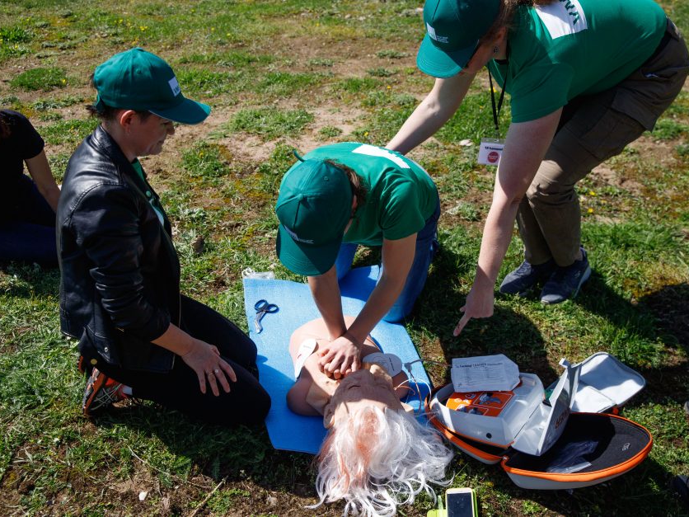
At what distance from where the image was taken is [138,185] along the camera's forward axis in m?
2.40

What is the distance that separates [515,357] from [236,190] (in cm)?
272

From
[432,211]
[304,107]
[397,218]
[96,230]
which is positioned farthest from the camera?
[304,107]

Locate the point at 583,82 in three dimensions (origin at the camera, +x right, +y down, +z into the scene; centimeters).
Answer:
(120, -89, 285)

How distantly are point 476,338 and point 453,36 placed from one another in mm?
1875

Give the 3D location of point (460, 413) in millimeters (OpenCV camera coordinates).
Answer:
(559, 748, 2740)

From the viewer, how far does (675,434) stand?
290cm

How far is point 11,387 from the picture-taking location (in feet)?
10.1

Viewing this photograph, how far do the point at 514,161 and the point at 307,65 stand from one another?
5.38 metres

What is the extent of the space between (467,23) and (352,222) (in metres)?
0.99

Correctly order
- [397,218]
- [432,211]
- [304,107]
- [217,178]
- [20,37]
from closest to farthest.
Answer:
[397,218]
[432,211]
[217,178]
[304,107]
[20,37]

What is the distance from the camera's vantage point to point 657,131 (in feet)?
18.7

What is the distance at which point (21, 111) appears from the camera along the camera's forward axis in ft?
20.5

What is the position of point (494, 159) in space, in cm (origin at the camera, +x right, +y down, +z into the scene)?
(98, -65, 372)

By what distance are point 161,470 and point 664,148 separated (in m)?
5.28

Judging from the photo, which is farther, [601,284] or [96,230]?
[601,284]

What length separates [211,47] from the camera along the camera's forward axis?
8.07 m

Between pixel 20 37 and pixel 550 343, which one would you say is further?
pixel 20 37

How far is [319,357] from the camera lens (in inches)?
117

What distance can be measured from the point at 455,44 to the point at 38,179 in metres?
3.12

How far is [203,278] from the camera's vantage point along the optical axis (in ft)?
13.0

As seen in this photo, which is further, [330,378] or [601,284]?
[601,284]

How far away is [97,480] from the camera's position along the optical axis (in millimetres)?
2681
